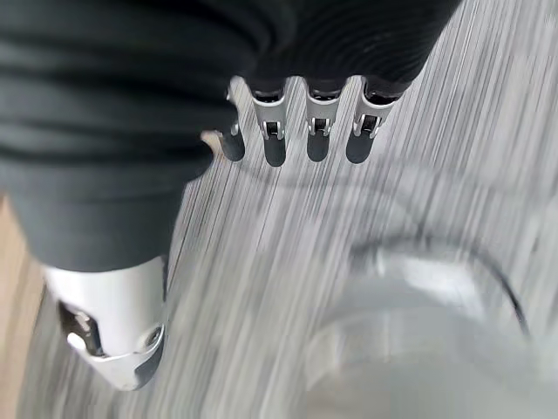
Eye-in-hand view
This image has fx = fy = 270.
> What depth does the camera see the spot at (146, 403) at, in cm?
66.0
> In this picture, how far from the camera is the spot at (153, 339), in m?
0.084
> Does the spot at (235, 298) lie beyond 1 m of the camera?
no
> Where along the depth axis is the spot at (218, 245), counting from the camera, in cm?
64.2
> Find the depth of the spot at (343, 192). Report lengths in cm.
59.6
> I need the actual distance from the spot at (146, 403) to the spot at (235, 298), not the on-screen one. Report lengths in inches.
13.4
